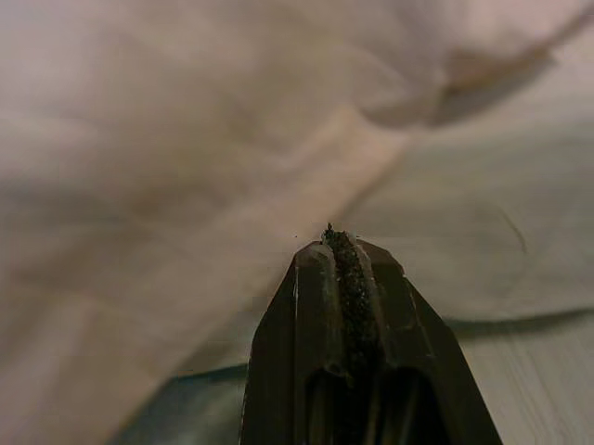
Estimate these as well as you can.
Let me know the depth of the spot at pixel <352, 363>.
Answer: roughly 6.3 cm
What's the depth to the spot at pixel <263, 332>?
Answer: roughly 7.0 cm
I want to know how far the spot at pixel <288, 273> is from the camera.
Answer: roughly 8.6 cm
